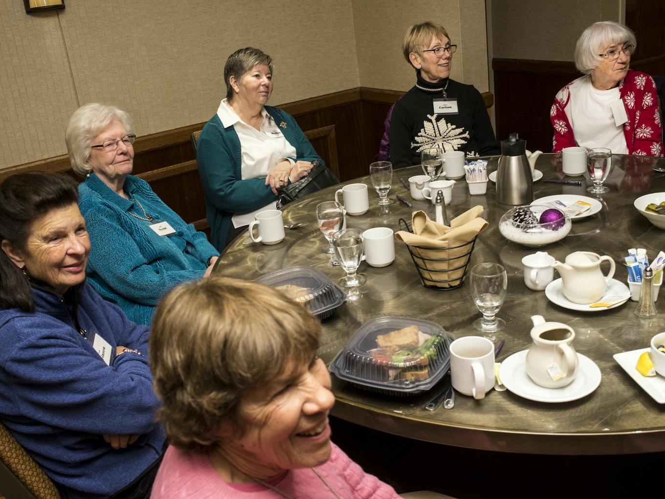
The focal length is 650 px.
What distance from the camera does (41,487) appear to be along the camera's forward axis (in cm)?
160

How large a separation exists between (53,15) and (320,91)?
209cm

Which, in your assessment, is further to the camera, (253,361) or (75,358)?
(75,358)

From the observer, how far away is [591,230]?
218 centimetres

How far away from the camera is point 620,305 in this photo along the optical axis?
1686mm

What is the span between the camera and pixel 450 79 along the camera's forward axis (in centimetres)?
393

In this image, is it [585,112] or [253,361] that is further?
[585,112]

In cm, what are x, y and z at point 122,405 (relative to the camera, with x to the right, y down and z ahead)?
(-54, 40, 169)

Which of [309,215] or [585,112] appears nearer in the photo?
[309,215]

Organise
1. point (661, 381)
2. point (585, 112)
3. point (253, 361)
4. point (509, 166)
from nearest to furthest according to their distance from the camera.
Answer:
point (253, 361) → point (661, 381) → point (509, 166) → point (585, 112)

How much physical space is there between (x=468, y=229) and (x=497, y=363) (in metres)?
0.45

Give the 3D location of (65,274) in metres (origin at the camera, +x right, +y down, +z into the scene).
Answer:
(-0.75, 0.07, 1.82)

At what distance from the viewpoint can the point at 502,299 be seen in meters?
1.63

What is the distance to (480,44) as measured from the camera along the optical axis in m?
4.66

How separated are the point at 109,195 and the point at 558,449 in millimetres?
2067

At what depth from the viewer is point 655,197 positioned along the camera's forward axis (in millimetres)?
2262

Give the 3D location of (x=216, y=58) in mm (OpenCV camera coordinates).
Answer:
(-843, -1386, 4730)

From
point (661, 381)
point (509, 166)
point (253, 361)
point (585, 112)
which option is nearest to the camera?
point (253, 361)

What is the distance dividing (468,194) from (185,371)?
1985 mm

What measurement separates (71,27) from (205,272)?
2.44m

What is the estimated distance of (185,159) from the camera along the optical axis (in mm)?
4765

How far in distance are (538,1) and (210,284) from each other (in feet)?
18.1

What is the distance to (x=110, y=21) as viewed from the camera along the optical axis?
4273 mm
